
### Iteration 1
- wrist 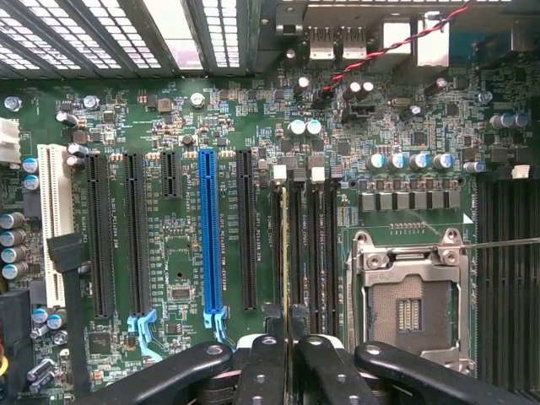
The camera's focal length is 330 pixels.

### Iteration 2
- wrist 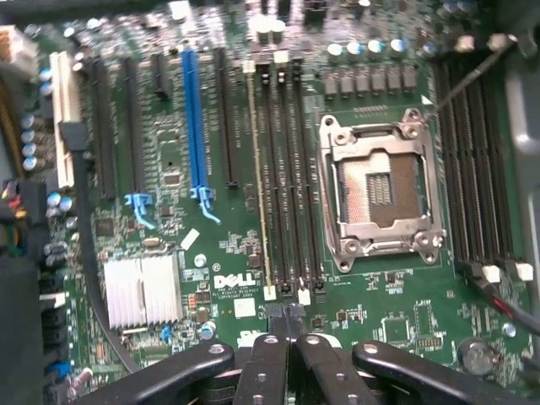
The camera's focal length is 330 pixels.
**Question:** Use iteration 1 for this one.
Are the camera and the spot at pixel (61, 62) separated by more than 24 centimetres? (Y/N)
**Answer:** N

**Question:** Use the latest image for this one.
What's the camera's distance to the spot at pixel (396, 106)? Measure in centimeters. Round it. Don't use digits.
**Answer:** Twenty-two centimetres

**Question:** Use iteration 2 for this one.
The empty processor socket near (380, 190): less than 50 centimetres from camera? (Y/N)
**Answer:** Y

